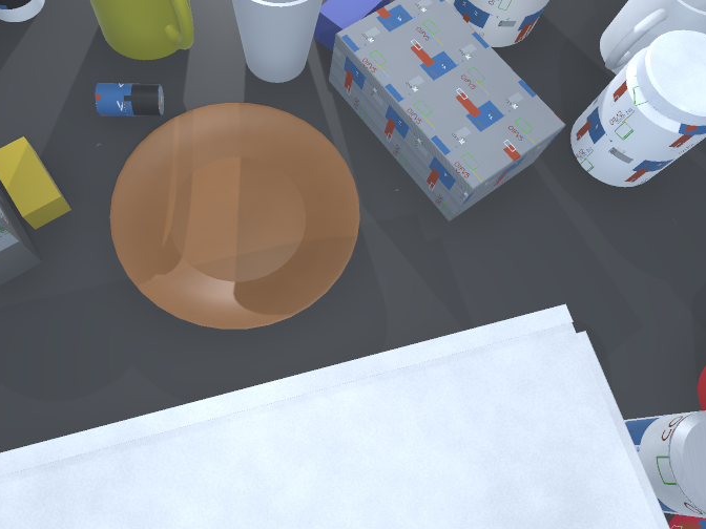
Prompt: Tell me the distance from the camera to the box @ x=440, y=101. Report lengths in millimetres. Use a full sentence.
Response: The box @ x=440, y=101 appears at a camera distance of 441mm.

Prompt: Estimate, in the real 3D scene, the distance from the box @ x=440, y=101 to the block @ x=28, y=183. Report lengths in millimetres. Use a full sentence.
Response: The real-world distance between the box @ x=440, y=101 and the block @ x=28, y=183 is approximately 317mm.

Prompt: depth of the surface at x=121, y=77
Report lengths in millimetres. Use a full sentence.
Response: Seen from the camera, the surface at x=121, y=77 lies at a depth of 479mm.

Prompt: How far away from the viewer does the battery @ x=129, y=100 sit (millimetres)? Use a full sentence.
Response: The range from the camera to the battery @ x=129, y=100 is 446mm.

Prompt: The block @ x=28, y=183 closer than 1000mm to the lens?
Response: Yes

